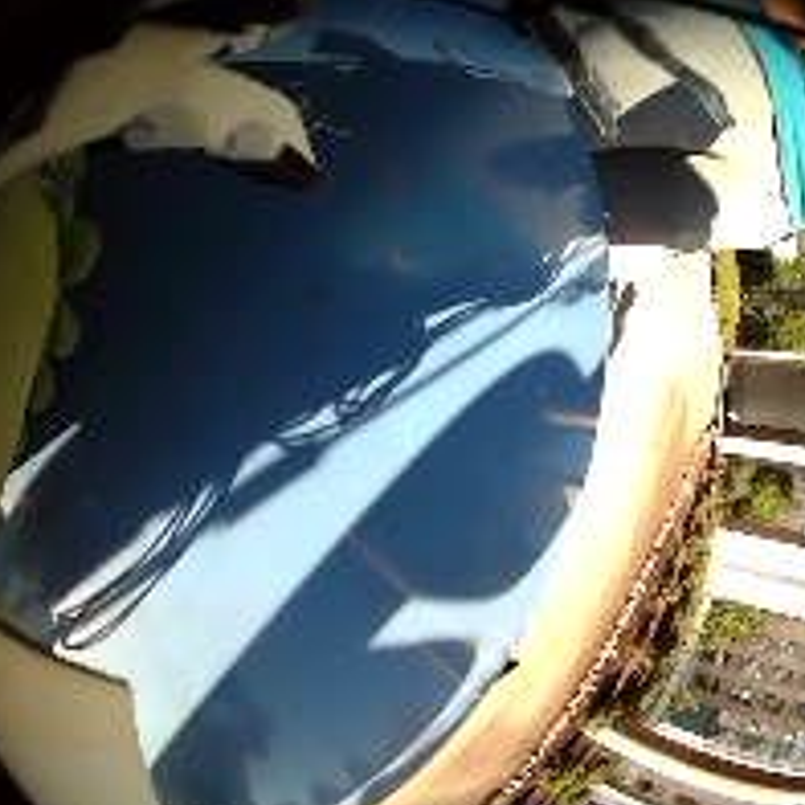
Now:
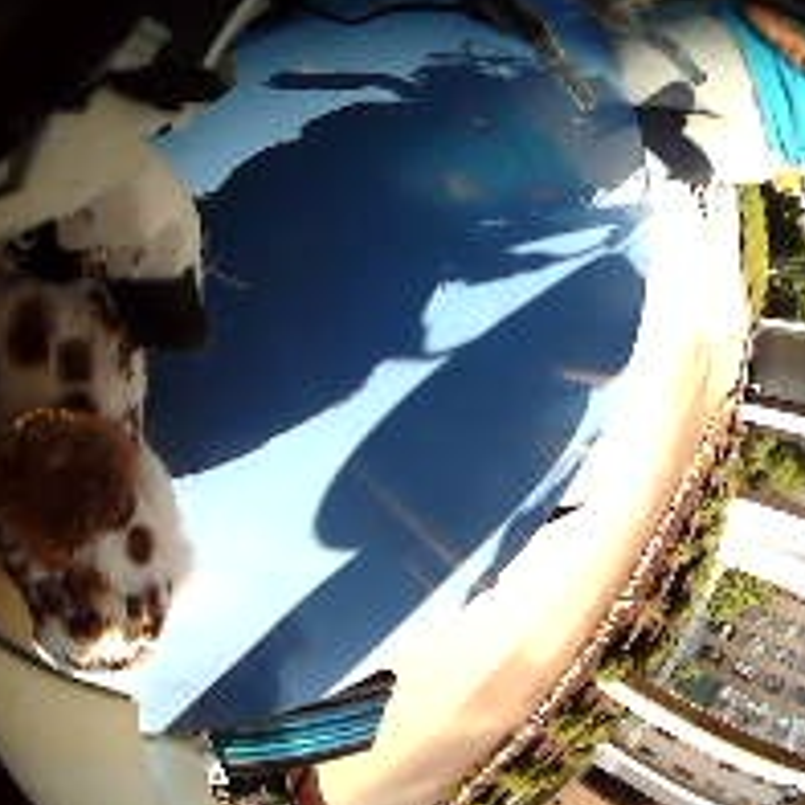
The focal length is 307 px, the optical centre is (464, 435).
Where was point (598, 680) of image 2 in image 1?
[587, 730]
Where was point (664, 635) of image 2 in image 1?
[654, 676]
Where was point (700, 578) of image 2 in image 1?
[688, 616]
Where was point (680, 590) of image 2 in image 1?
[668, 631]
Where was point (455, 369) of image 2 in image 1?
[212, 733]
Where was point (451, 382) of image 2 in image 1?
[214, 741]
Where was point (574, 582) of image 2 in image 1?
[553, 644]
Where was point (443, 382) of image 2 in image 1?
[204, 742]
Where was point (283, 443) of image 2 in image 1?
out of view
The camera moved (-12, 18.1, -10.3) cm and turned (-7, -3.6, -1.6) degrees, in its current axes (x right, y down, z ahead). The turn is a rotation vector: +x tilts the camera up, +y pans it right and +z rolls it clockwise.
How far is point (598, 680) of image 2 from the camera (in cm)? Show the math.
Match in image 1: (587, 730)
Lens distortion: too large to triangulate
Estimated depth: about 368.1 cm
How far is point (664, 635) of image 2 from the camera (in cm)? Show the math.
Match in image 1: (654, 676)
Lens distortion: too large to triangulate
Estimated depth: about 424.6 cm
